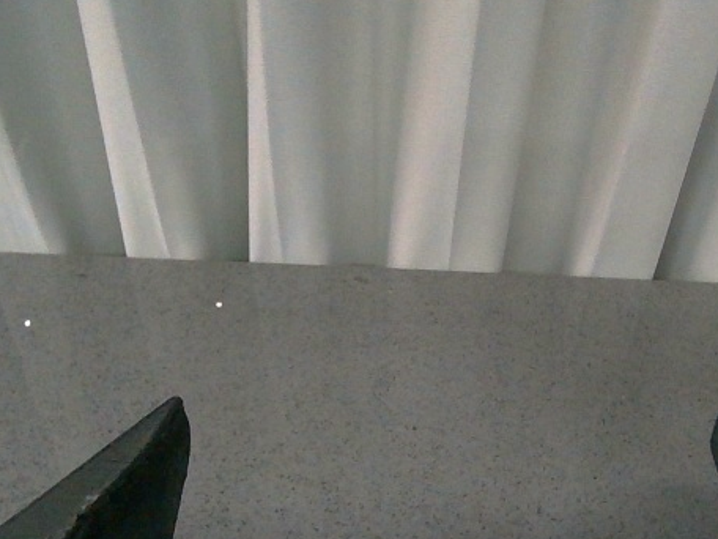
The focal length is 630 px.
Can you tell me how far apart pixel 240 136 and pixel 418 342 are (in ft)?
0.908

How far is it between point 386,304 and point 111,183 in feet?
1.043

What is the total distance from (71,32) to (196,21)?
0.115 meters

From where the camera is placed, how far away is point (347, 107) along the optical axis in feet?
2.013

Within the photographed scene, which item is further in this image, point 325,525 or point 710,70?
point 710,70

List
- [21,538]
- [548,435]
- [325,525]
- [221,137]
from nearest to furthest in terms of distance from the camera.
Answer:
[21,538] → [325,525] → [548,435] → [221,137]

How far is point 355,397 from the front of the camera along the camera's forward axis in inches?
19.63

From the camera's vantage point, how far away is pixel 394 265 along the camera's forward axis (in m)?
0.696

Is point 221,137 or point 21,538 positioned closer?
point 21,538

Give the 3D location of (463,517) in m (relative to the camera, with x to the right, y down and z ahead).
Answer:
(0.068, 0.160, 0.397)

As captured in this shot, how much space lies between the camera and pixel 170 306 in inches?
24.05

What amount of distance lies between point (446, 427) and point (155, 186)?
0.370 m

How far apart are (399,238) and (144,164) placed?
10.46 inches

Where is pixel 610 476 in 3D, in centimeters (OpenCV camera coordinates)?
(17.6, 14.5, 42.7)

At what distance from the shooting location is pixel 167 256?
687 millimetres

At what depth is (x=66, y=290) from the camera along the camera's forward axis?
2.083ft

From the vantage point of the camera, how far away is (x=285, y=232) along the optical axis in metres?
0.668

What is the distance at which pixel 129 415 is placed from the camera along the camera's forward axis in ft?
1.573

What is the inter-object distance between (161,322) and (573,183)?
42.9cm

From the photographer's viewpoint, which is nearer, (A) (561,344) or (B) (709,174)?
(A) (561,344)

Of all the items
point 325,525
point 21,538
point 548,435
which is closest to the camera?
point 21,538

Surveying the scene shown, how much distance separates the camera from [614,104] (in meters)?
0.578

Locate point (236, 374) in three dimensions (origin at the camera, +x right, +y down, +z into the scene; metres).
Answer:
(-0.101, 0.087, 0.524)
